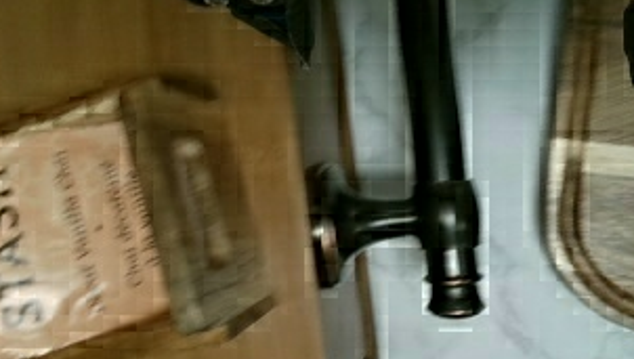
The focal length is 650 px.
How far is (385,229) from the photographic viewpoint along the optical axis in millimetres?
267

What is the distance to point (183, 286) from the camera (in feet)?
0.558

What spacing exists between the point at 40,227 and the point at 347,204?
0.377ft

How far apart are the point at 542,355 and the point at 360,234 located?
0.140m

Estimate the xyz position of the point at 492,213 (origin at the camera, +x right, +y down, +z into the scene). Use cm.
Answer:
(9.2, 1.8, 33.6)

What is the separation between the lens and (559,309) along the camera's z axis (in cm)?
33.1

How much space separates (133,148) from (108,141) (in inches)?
1.38

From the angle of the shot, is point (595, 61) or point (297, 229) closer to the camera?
point (297, 229)

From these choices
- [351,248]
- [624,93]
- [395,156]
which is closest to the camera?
[351,248]

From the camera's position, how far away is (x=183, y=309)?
170mm

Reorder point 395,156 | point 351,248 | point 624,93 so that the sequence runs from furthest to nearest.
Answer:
point 395,156 > point 624,93 > point 351,248

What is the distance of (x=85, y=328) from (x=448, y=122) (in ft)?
0.507

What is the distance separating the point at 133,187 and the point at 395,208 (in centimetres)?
11.0

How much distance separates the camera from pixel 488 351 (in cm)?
34.0

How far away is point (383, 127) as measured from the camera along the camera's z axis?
1.143ft

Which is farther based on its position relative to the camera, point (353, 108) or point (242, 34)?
point (353, 108)

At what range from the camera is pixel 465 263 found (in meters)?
0.259

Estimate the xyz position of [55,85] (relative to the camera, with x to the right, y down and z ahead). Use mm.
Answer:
(-97, -35, 245)

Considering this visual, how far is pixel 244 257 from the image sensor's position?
21.3 cm

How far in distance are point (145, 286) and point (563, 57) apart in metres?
0.224

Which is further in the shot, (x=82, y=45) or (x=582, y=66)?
(x=582, y=66)

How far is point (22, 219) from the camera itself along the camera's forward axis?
0.643 ft

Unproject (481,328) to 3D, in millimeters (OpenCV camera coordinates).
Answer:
(87, 79, 340)
